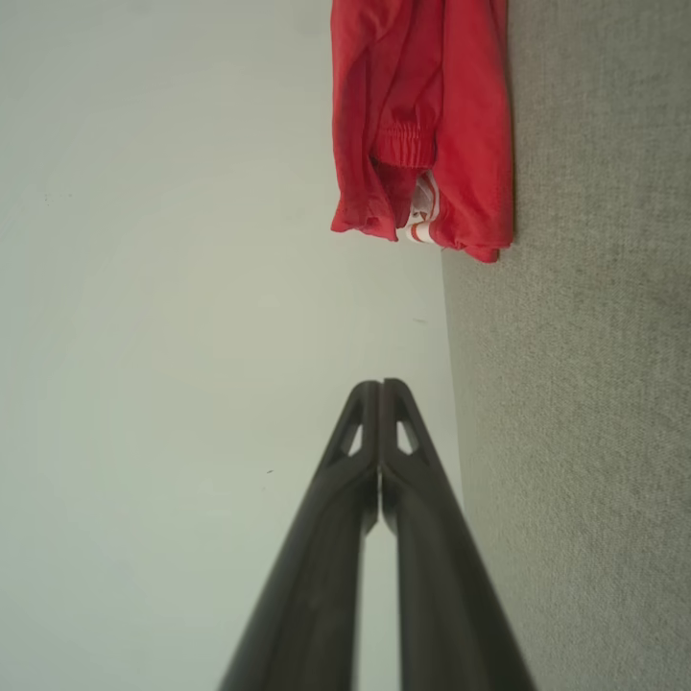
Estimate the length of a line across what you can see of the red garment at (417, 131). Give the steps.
Real span ≈ 7.2 cm
Edge pixels: (333, 131), (510, 131)
Apparent span = 510 - 333 = 177 px
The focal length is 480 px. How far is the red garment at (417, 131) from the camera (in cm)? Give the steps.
Depth = focal length * real span / apparent span = 480 * 7.2 / 177 = 19.5 cm
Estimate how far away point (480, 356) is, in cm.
28.1
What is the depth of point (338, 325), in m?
0.563
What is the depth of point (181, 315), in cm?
52.2
